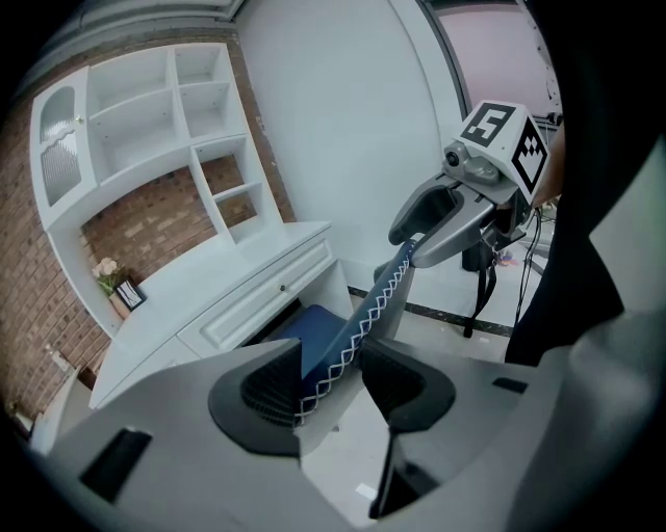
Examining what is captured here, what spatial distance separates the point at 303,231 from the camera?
0.587 meters

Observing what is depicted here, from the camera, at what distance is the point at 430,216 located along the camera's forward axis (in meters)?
0.185

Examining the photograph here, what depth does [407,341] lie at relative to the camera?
2.788 ft

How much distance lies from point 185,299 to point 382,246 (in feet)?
3.110

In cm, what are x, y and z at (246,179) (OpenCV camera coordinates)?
(-49.5, -49.9, 78.9)

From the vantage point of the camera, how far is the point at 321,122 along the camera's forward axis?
0.681 m

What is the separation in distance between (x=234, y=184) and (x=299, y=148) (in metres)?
0.476

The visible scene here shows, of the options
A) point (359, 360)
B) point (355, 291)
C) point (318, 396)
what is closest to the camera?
point (318, 396)

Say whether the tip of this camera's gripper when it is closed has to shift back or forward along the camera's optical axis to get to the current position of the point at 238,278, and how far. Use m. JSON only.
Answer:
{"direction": "forward", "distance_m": 0.271}

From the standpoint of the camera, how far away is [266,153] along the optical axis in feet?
3.190

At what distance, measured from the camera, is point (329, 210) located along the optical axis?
3.324ft

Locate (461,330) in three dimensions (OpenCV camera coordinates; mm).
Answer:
(806, 414, 758)

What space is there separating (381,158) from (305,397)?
2.762ft

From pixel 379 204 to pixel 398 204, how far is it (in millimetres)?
102

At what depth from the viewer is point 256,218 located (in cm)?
91.4

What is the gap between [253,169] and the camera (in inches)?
27.57

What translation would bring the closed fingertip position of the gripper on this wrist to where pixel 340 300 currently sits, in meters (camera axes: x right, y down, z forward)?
(0.049, 0.155, 0.762)

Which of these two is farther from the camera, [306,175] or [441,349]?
[306,175]

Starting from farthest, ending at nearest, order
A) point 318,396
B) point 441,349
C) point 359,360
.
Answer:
point 441,349
point 359,360
point 318,396

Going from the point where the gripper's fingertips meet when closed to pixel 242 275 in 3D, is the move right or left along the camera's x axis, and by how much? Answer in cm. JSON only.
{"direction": "left", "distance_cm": 24.3}

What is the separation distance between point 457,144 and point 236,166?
3.769 ft

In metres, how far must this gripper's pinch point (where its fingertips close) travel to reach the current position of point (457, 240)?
0.134

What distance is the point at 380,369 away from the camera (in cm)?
7.2

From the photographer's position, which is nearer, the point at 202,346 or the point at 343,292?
the point at 202,346

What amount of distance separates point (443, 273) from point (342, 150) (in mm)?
846

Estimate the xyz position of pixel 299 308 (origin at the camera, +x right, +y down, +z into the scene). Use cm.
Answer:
(-27.3, 38.3, 131.7)

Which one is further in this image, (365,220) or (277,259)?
(365,220)
